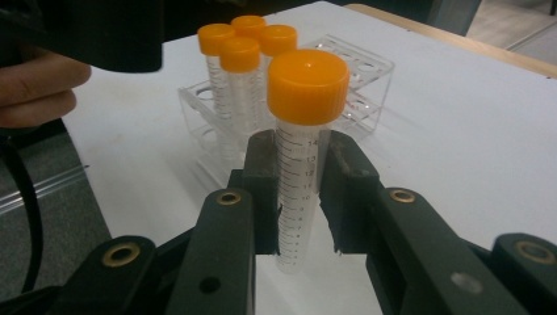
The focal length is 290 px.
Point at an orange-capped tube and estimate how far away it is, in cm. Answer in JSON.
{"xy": [248, 24], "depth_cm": 16.1}
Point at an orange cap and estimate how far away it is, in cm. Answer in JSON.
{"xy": [308, 71], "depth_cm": 6.2}
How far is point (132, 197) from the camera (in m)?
0.227
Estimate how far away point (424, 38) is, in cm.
44.2
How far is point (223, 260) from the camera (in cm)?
5.3
